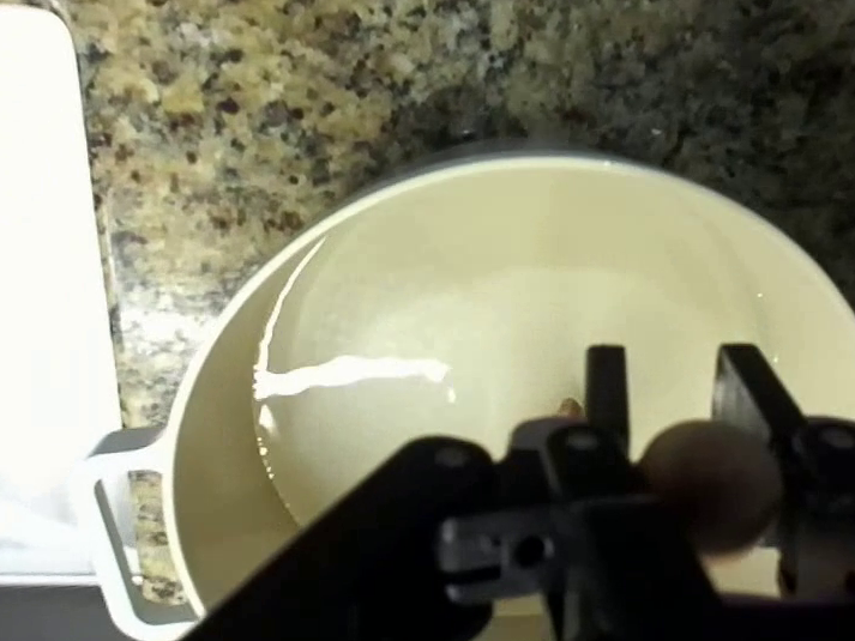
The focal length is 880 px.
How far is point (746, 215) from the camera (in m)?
0.261
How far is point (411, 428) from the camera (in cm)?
38.9
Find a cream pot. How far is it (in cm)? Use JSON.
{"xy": [411, 325], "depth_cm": 37.3}
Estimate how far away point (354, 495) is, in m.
0.114
